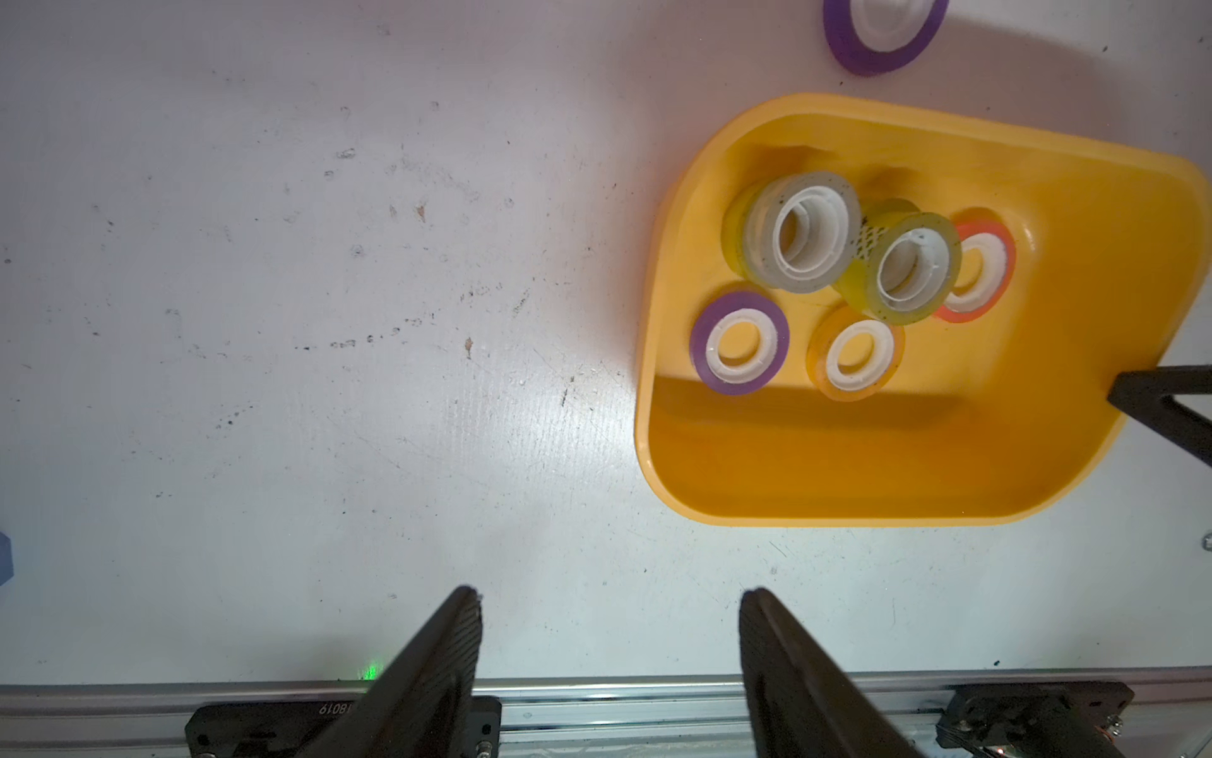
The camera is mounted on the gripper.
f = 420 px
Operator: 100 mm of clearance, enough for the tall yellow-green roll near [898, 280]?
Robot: Yep
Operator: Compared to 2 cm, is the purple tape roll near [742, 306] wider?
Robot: Yep
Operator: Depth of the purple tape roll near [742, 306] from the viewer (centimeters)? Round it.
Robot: Approximately 21 cm
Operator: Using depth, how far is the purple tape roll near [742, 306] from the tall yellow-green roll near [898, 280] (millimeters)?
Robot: Approximately 76 mm
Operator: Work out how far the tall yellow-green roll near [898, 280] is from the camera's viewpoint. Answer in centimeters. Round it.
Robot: Approximately 21 cm
